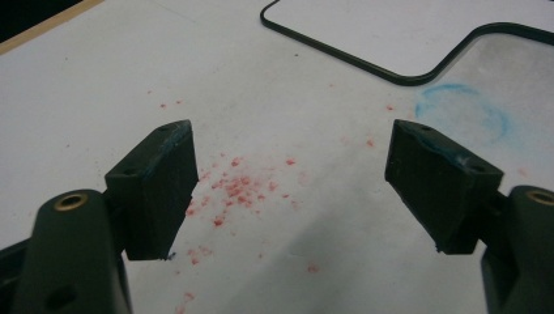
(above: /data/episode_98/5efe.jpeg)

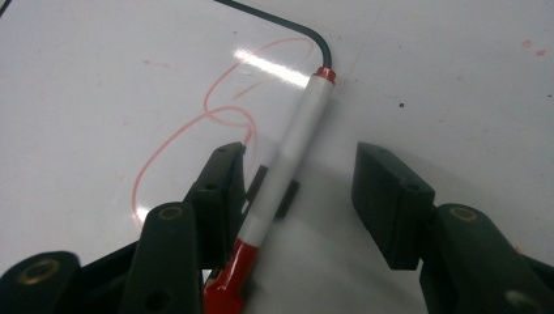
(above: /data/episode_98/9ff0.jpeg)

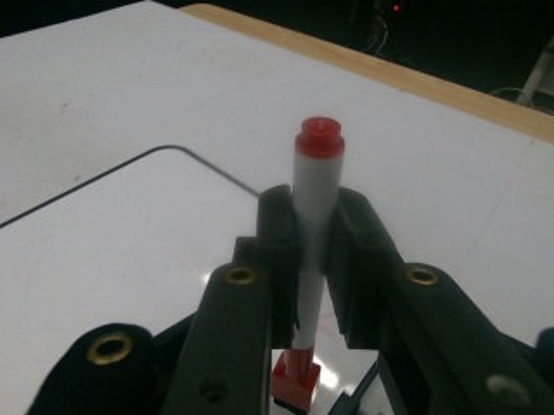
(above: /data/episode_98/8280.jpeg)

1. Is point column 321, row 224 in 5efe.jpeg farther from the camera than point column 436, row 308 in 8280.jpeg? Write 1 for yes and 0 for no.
1
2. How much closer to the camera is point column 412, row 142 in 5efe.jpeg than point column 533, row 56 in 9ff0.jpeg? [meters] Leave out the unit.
0.022
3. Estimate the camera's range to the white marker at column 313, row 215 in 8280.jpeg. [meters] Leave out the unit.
0.091
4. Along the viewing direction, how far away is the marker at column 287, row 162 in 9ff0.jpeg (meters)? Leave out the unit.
0.121
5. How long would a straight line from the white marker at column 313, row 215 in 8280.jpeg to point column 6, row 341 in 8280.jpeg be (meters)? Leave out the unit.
0.159
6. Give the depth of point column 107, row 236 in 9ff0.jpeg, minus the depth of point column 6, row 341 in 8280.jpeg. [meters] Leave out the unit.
-0.031
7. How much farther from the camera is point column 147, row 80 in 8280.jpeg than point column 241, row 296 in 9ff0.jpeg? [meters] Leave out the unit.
0.238
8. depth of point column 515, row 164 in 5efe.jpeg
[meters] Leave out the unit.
0.136
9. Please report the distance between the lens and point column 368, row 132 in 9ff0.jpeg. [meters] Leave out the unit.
0.122
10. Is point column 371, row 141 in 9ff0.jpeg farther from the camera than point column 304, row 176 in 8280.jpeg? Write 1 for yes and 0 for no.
1
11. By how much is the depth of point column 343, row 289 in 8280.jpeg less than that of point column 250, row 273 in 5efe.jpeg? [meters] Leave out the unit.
0.046
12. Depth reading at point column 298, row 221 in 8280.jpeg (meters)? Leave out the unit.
0.093
